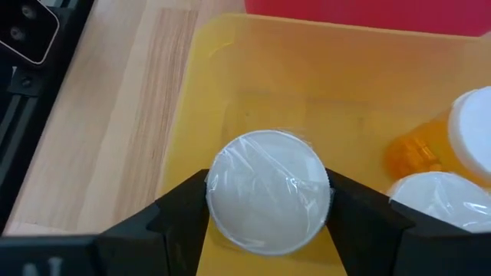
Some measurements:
Imagine wiping the image blank with a sideways stroke beginning at the left border. Does the red bin near <440, 16> vanish ahead of the centre point? Answer: No.
To get the large white cap near <437, 192> more centred, should the arm rotate the camera a bit right? Answer: Yes.
Is more or less of the red bin near <440, 16> found on the photo's left half than on its right half? Answer: Less.
